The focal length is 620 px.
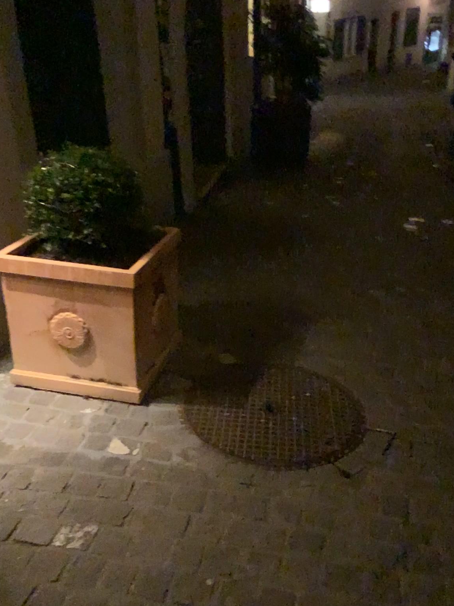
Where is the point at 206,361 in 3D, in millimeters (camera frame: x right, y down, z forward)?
(-89, 260, 2774)

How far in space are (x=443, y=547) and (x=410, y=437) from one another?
0.54m

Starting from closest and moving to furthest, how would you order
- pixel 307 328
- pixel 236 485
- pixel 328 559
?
1. pixel 328 559
2. pixel 236 485
3. pixel 307 328

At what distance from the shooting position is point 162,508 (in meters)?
1.90

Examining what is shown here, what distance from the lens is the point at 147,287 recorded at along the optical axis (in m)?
2.46

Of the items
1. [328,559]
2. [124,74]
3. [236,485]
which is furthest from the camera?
[124,74]

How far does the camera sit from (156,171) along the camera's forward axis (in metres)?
4.37

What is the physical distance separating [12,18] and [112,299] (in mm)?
1379

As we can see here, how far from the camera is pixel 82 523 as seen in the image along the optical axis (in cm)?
183

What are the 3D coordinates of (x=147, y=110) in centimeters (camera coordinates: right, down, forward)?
(-53, -129, 422)

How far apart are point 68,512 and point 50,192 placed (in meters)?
1.12

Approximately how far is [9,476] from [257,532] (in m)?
0.84

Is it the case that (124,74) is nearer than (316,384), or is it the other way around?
(316,384)

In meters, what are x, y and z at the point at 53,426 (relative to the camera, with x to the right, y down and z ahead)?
(-0.64, 0.45, 2.29)

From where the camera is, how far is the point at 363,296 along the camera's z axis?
11.4 feet

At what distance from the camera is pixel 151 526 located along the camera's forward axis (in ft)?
6.00

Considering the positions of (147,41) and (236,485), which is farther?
(147,41)

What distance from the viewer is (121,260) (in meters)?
2.28

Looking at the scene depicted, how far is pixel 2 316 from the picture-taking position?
8.70ft

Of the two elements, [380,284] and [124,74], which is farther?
[124,74]

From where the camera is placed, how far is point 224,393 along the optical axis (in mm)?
2548

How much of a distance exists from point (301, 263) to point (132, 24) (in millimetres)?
1850

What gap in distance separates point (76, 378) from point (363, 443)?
1.12 meters
